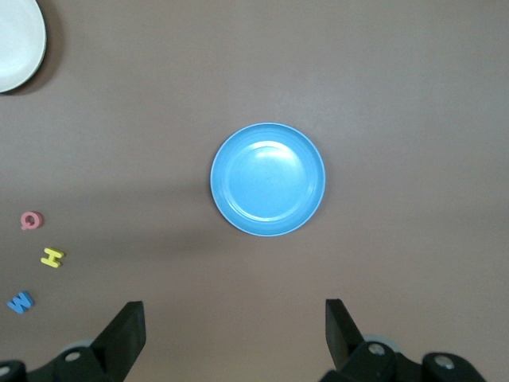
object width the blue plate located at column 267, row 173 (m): 0.197
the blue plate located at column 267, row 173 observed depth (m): 0.548
